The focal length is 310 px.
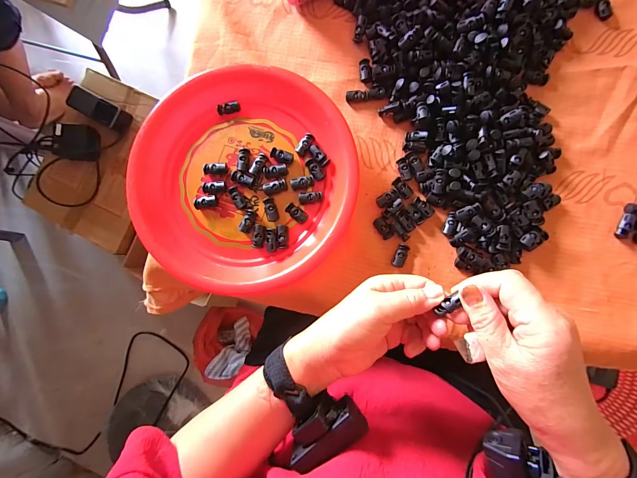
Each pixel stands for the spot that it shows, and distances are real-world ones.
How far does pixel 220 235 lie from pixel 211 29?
27.5cm

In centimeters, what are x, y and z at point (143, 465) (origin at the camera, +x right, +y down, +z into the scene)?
(-14.0, 18.2, 24.8)

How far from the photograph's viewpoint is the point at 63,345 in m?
0.934

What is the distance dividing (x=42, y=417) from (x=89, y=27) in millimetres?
1059

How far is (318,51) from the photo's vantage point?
1.300ft

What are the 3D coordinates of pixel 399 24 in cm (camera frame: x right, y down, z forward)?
(9.4, -25.0, 36.1)

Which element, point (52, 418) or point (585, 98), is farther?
point (52, 418)

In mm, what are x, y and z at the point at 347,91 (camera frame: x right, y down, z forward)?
(36, -182, 381)

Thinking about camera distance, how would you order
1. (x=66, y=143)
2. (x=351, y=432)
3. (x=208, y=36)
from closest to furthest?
(x=351, y=432)
(x=208, y=36)
(x=66, y=143)

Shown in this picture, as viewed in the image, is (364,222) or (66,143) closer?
(364,222)

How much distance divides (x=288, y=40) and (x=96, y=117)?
58.0 cm

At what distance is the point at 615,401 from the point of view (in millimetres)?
590

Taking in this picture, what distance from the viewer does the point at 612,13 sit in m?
0.362

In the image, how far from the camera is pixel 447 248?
0.359 meters

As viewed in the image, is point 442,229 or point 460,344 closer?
point 460,344

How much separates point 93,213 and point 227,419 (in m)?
0.699

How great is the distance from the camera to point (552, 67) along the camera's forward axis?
363 mm

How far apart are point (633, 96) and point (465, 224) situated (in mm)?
243

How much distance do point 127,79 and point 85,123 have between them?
1.859 ft

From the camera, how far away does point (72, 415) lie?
967 millimetres

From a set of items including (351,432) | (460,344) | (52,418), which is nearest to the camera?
(460,344)

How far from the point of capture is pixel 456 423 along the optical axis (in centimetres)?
32.2

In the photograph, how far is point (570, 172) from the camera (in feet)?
1.167
